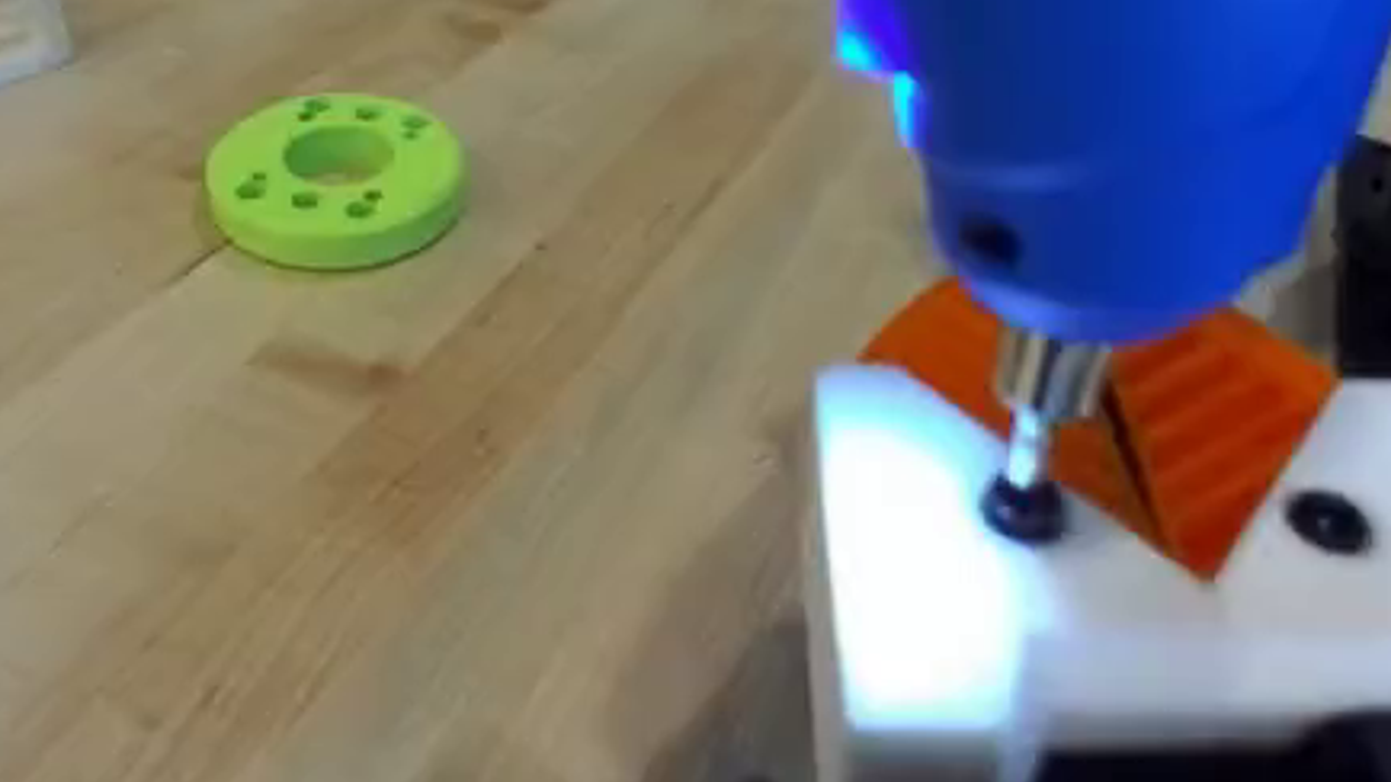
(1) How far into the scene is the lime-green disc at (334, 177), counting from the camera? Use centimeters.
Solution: Looks like 43.8 cm.
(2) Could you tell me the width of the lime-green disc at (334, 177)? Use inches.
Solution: Maybe 3.4 in.
